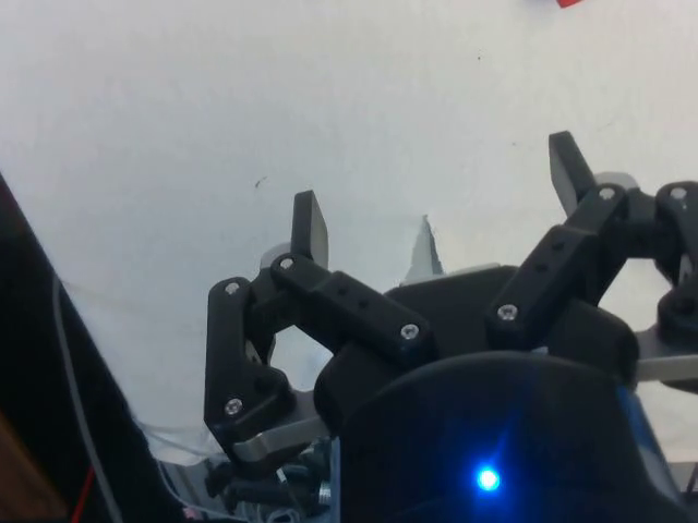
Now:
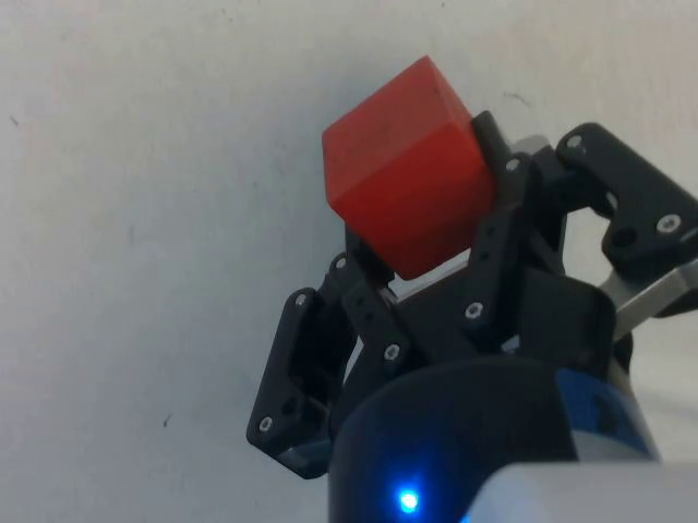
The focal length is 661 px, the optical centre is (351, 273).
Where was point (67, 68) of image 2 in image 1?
out of view
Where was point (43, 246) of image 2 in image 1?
out of view
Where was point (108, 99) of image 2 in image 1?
out of view
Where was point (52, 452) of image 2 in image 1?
[153, 188]
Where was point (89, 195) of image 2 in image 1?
out of view
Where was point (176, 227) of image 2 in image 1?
out of view
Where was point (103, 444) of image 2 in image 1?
[199, 190]
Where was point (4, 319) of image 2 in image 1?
[174, 44]
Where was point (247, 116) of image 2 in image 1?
out of view
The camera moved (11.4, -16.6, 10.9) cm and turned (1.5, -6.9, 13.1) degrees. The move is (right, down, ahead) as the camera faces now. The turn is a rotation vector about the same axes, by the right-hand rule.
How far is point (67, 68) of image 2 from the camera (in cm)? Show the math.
In image 1: out of view, so can't triangulate
Depth ≈ 32.6 cm
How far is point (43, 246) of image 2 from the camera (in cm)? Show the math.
In image 1: out of view, so can't triangulate
Depth ≈ 39.3 cm
